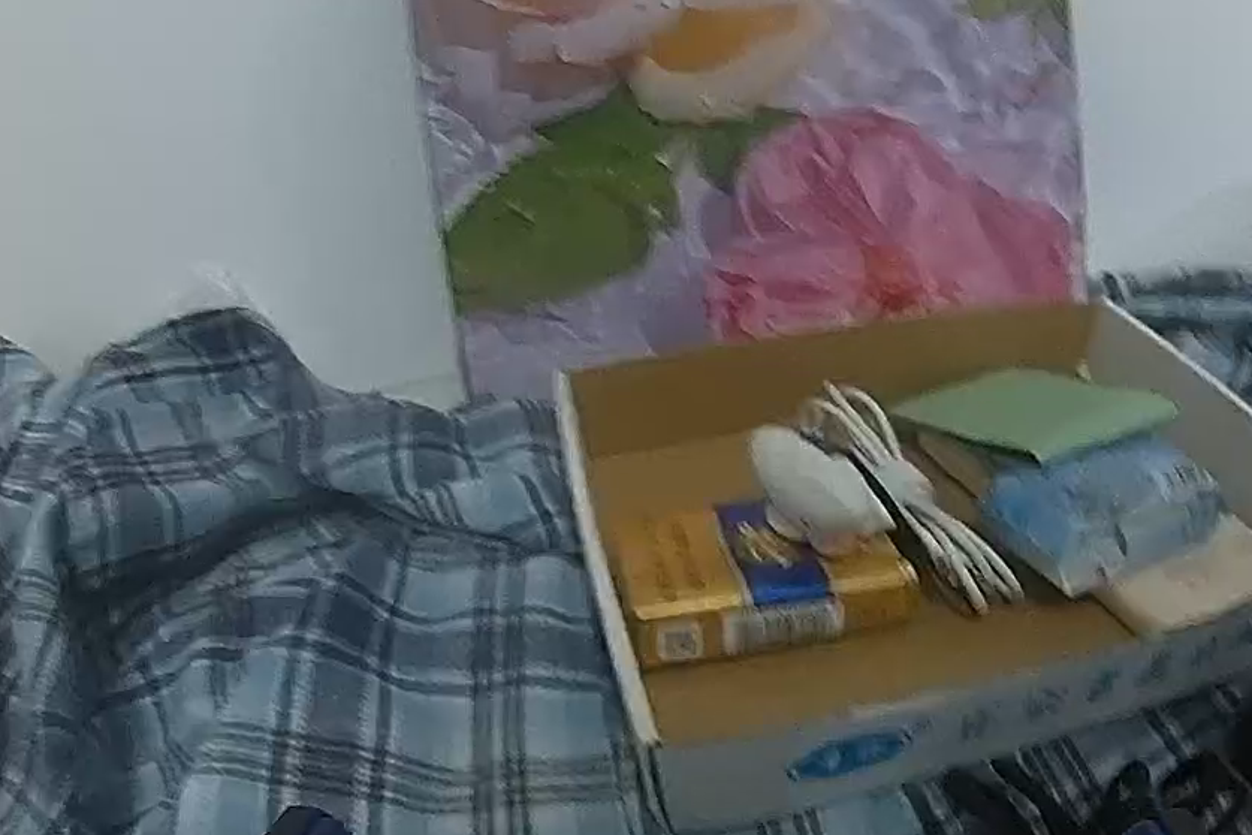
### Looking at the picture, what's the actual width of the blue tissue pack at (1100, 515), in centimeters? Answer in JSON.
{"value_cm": 4}

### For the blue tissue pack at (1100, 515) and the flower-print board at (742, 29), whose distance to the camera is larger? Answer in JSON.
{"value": "flower-print board"}

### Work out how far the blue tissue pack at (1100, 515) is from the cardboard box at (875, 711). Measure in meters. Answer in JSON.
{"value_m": 0.11}

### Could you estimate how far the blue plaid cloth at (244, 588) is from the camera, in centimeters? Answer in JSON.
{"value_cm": 29}

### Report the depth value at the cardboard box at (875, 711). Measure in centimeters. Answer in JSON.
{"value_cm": 21}

